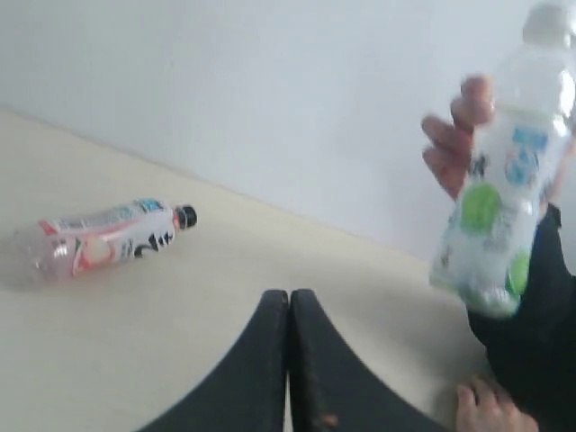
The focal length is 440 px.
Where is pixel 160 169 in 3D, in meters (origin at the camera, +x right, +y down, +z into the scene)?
(-0.208, -0.049, 0.736)

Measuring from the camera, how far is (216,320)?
0.51 m

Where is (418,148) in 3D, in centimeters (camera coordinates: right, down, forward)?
(19.8, -7.5, 66.6)

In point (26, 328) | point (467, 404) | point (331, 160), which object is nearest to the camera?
point (26, 328)

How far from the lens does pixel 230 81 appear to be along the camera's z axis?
653mm

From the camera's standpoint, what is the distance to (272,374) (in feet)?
0.25

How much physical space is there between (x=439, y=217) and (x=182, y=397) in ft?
1.60

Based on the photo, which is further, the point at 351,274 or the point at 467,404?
the point at 351,274

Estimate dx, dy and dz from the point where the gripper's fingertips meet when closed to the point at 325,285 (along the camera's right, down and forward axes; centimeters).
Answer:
(5.5, 9.1, 50.7)

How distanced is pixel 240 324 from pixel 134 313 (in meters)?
0.12

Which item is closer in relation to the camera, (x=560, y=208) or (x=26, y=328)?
(x=26, y=328)

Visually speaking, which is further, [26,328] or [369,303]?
[369,303]

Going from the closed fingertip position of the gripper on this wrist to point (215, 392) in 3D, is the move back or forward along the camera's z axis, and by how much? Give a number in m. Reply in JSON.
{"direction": "back", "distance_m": 0.050}

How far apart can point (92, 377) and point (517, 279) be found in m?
0.37

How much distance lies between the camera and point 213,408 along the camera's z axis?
0.07m

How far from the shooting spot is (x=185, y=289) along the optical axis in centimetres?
53.6

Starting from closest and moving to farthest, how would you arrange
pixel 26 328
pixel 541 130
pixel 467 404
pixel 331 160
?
pixel 541 130 → pixel 26 328 → pixel 467 404 → pixel 331 160

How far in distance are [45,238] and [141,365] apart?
0.16m

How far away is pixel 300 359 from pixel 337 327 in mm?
501

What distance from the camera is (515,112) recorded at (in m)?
0.27

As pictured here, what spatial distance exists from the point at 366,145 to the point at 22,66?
54.5 cm

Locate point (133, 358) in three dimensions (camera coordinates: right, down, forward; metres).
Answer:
(-0.151, 0.157, 0.441)

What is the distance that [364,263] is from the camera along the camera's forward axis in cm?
70.4

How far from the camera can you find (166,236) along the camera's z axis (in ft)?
1.77

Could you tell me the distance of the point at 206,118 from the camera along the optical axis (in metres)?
0.69

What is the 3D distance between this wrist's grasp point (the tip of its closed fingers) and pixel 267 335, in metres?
0.03

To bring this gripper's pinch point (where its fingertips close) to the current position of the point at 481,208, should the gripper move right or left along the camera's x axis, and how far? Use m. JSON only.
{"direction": "right", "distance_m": 0.117}
